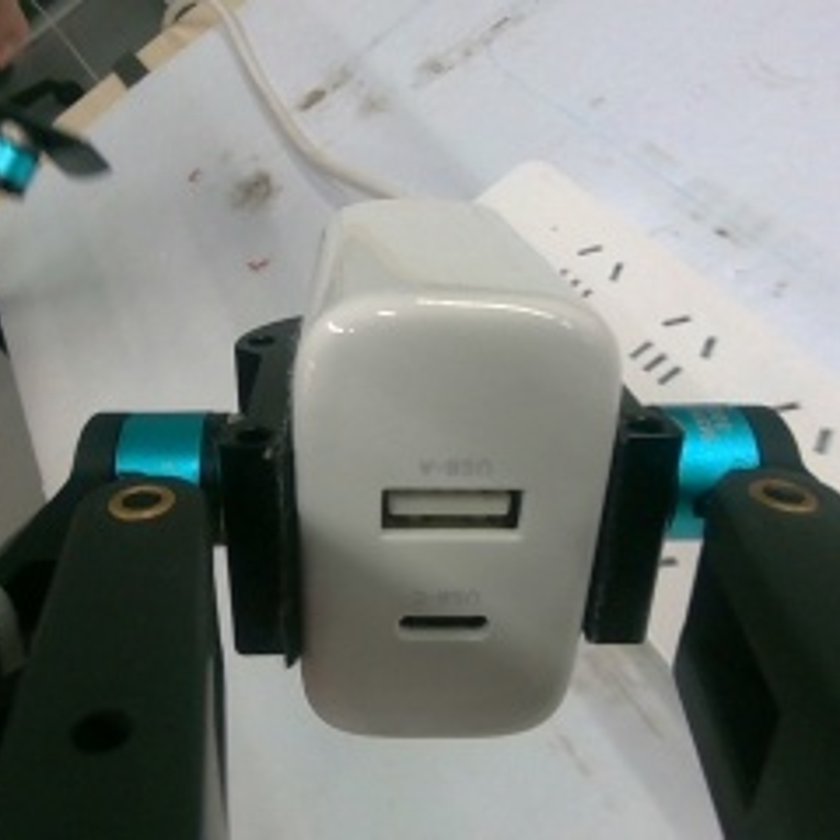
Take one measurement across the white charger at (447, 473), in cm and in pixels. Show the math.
Actual span: about 3.4 cm
Opposite edges: (295, 450), (603, 498)
Span in the image = sqrt((603 - 295)^2 + (498 - 450)^2) = 312 px
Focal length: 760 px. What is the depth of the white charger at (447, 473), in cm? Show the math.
Depth = focal length * actual span / span in the image = 760 * 3.4 / 312 = 8.3 cm
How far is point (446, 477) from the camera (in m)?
0.082
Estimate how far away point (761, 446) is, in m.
0.090
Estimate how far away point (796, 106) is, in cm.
28.8
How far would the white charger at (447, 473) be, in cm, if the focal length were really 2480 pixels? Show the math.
Depth = focal length * actual span / span in the image = 2480 * 3.4 / 312 = 27.0 cm
